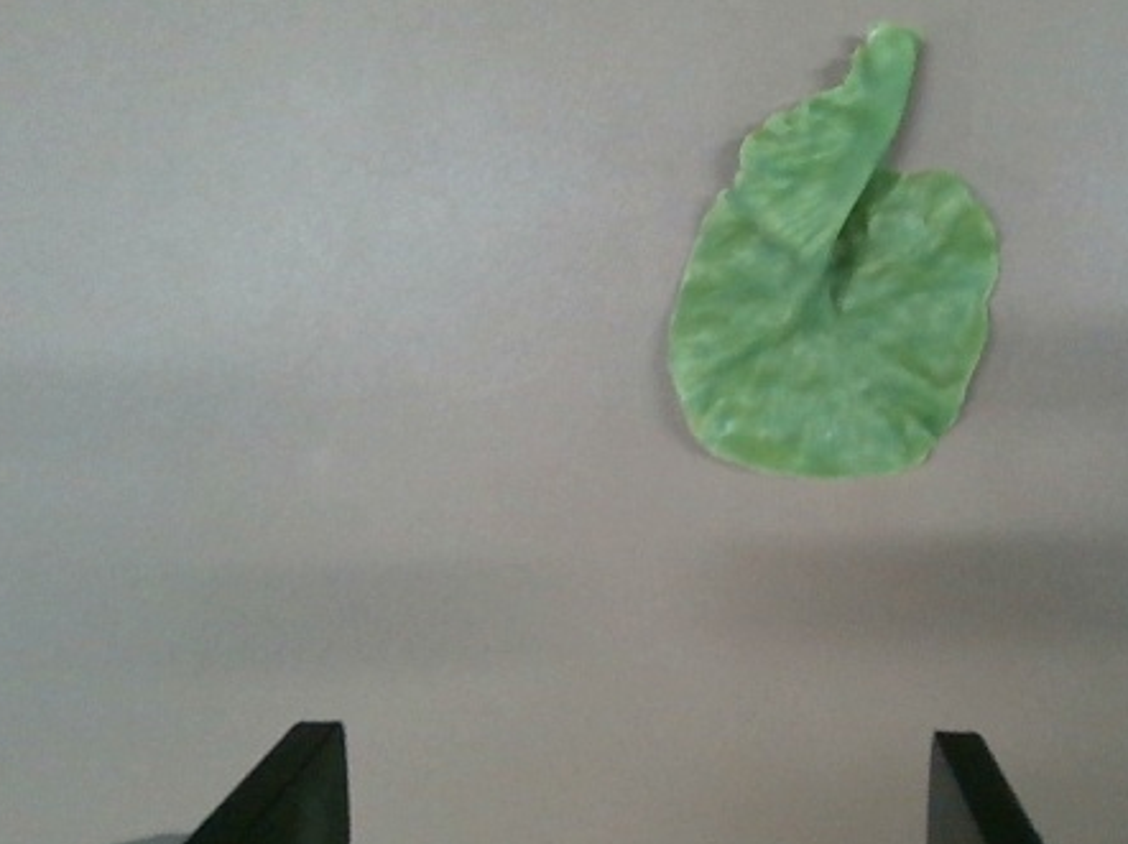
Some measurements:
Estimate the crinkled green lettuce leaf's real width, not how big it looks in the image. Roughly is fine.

Width-wise, the crinkled green lettuce leaf comes in at 10 centimeters.

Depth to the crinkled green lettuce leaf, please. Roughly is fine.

The crinkled green lettuce leaf has a depth from the camera of 33 centimeters.

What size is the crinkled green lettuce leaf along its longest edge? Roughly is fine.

Measured along its longest side, the crinkled green lettuce leaf is about 14 centimeters.

